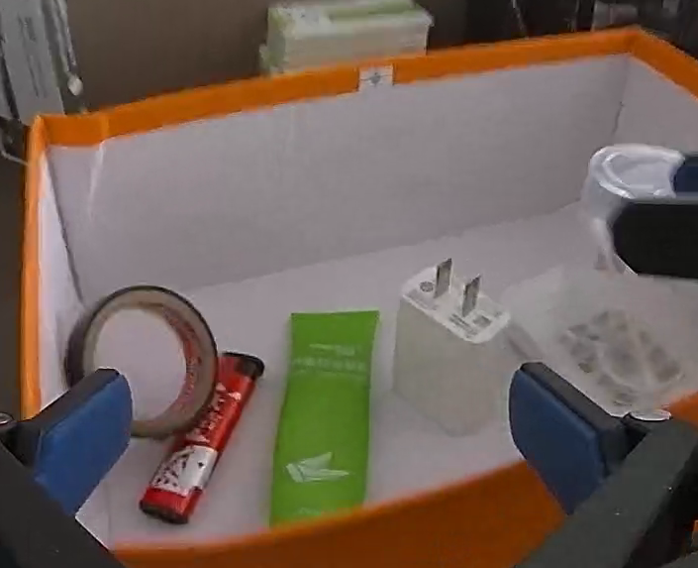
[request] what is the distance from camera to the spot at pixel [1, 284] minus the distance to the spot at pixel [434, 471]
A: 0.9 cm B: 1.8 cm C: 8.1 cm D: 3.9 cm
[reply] C
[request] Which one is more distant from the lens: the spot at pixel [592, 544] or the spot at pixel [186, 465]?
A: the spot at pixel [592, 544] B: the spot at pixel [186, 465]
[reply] B
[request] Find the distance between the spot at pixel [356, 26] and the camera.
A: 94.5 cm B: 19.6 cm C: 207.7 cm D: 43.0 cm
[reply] D
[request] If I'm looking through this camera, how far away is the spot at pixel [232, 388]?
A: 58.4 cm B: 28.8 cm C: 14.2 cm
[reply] B
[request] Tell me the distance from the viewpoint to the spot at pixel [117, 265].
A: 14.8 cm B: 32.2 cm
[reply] B
